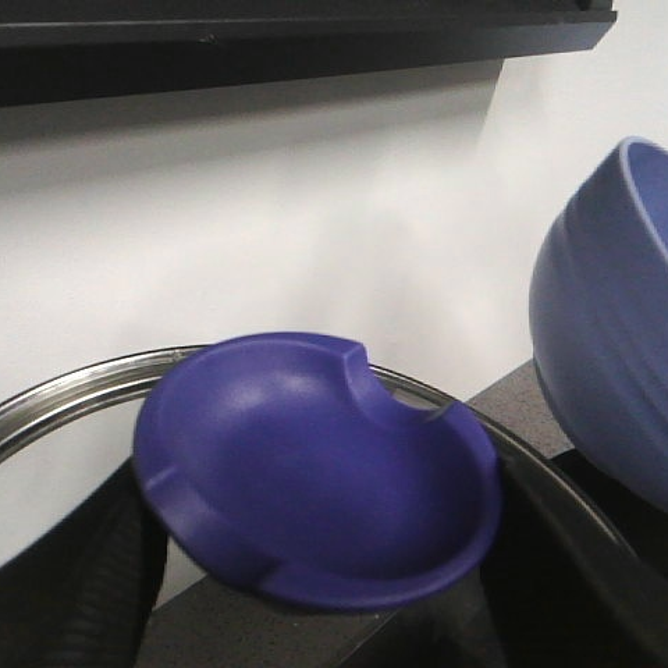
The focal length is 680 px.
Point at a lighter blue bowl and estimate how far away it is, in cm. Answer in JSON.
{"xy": [636, 362], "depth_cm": 18.4}
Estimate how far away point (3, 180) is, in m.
0.266
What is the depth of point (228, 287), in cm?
36.7
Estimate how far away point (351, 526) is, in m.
0.108
